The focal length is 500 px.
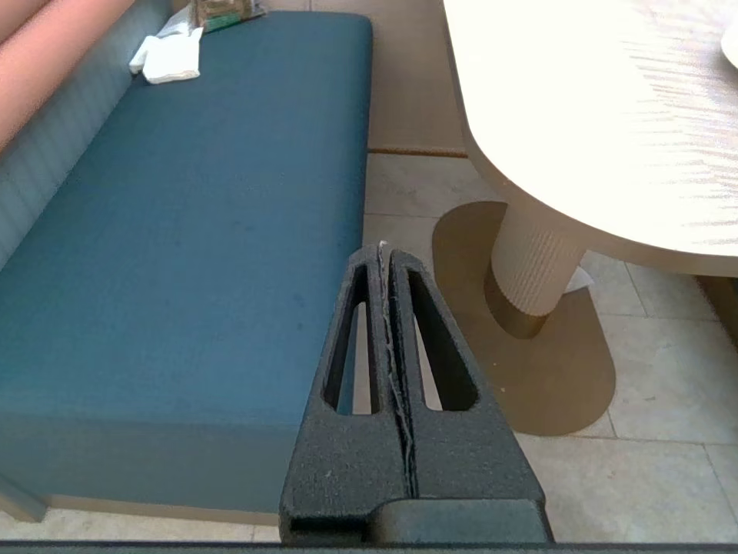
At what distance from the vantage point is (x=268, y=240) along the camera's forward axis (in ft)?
2.440

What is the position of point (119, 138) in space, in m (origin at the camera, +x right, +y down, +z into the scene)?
(-0.474, -0.262, 0.915)

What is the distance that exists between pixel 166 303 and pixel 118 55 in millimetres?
682

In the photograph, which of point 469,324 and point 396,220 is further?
point 396,220

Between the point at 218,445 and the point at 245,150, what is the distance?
529 mm

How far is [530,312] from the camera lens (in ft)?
3.575

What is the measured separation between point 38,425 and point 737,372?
130.3 cm

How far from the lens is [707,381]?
3.574 ft

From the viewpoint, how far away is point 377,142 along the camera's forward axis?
163.6 cm

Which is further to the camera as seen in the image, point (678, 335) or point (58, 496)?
point (678, 335)

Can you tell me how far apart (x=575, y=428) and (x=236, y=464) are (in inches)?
27.56

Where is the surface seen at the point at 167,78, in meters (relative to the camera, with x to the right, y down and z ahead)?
(-0.446, -0.440, 1.078)

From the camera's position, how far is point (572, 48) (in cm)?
56.7

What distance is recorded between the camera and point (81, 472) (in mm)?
706

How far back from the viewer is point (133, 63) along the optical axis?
109.4 cm

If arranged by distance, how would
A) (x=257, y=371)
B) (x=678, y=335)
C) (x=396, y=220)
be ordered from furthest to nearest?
(x=396, y=220), (x=678, y=335), (x=257, y=371)

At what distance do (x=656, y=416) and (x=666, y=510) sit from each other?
18.7 centimetres

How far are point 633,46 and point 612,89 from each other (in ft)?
0.356

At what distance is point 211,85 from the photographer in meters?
1.054

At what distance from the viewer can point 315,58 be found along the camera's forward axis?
3.758 feet

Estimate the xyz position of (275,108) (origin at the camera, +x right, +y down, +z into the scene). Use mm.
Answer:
(-189, -340, 997)

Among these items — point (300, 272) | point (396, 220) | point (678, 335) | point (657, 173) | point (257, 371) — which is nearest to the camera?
point (657, 173)

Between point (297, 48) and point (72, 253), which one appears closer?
point (72, 253)
